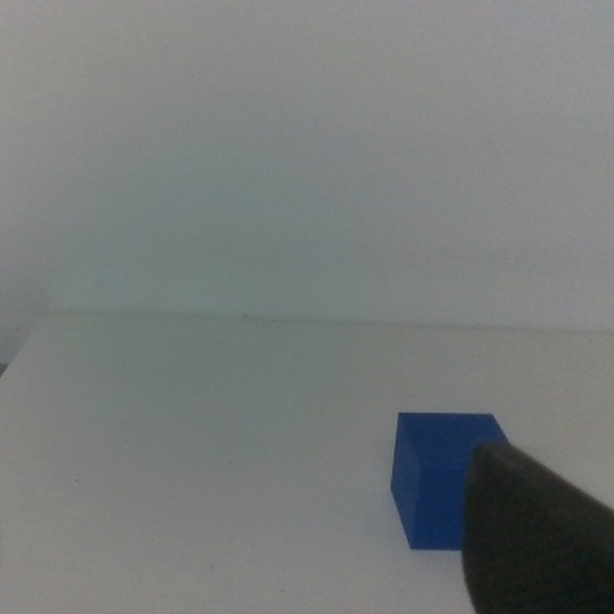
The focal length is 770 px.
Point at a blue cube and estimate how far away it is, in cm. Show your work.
Pixel: (439, 437)
Edge pixels: (441, 549), (452, 413)
Size in the image = √((452 − 441)² + (549 − 413)²) = 136 px
True size ≈ 7.1 cm
Distance = focal length × true size ÷ size in the image = 770 × 7.1 ÷ 136 = 40.2 cm
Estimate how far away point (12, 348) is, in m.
0.69
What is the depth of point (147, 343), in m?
0.61
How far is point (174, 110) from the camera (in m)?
0.59
